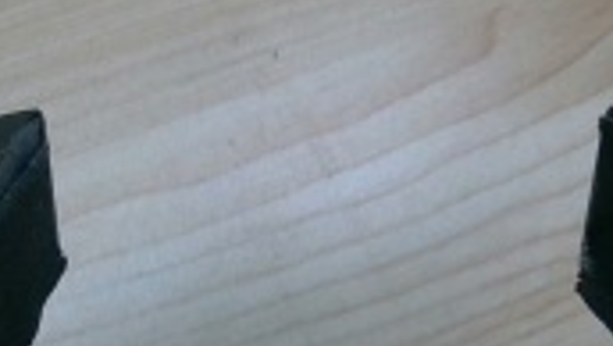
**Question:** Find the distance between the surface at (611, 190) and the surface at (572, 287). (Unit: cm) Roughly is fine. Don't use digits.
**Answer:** eight centimetres

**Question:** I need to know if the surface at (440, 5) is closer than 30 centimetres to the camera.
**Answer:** yes

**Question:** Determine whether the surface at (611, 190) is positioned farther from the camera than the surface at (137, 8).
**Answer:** no

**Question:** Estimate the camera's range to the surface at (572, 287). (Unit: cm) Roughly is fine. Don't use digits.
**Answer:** eighteen centimetres

